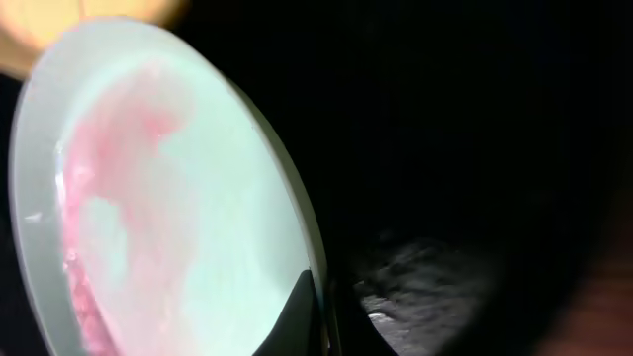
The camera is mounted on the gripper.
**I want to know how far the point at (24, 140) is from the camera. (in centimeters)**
Estimated at 13.0 cm.

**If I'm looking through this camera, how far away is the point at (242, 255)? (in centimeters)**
Close to 10.2 cm.

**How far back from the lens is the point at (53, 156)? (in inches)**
The camera is 5.2 in from the point at (53, 156).

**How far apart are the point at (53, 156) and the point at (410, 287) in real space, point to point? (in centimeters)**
I'd say 15.8 cm.

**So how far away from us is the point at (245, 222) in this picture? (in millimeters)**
The depth is 99 mm.

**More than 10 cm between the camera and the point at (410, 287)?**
Yes

